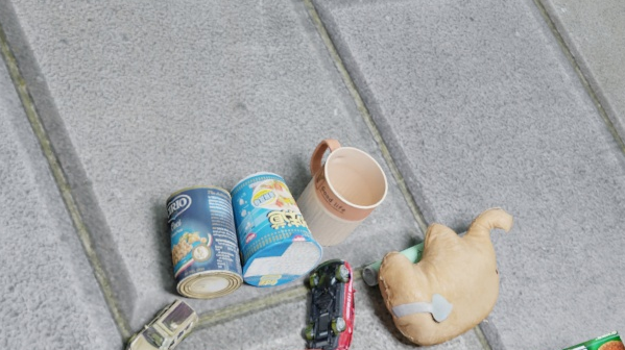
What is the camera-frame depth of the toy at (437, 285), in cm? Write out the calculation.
Opposite edges: (436, 223), (436, 344)
True size across the view: about 15.4 cm
Size in pixels = 344 - 223 = 121 px
Focal length: about 960 px
Distance from the camera = focal length * true size / size in pixels = 960 * 15.4 / 121 = 122.2 cm
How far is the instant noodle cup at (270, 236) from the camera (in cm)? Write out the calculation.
Opposite edges: (267, 172), (283, 284)
True size across the view: about 13.4 cm
Size in pixels = sqrt((283 - 267)^2 + (284 - 172)^2) = 113 px
Distance from the camera = focal length * true size / size in pixels = 960 * 13.4 / 113 = 113.8 cm
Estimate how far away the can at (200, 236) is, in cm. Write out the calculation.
Opposite edges: (195, 187), (211, 298)
True size across the view: about 12.8 cm
Size in pixels = sqrt((211 - 195)^2 + (298 - 187)^2) = 112 px
Distance from the camera = focal length * true size / size in pixels = 960 * 12.8 / 112 = 109.7 cm
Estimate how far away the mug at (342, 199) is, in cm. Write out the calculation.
Opposite edges: (376, 160), (308, 228)
True size across the view: about 11.8 cm
Size in pixels = sqrt((376 - 308)^2 + (228 - 160)^2) = 96 px
Distance from the camera = focal length * true size / size in pixels = 960 * 11.8 / 96 = 118.0 cm
